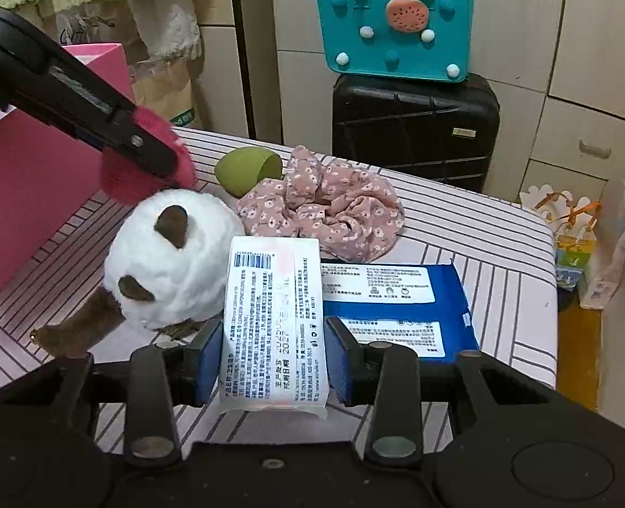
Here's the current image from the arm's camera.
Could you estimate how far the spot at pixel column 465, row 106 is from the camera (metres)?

0.72 metres

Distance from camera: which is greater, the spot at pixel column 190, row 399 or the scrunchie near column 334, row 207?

The scrunchie near column 334, row 207

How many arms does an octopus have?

Eight arms

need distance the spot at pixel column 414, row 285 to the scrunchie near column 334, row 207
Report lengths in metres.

0.07 metres

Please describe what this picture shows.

A robotic gripper holds a white printed packet above a striped tabletop with a blue packet, a floral fabric item, a white plush toy and a green object, while another black gripper arm reaches in from the left.

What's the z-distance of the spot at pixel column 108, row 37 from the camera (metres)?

1.13 metres

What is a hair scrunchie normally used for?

Tying back hair

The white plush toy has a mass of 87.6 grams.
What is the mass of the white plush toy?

The white plush toy has a mass of 87.6 grams.

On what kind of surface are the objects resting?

The objects are resting on a table with a white covering patterned with dark lines.

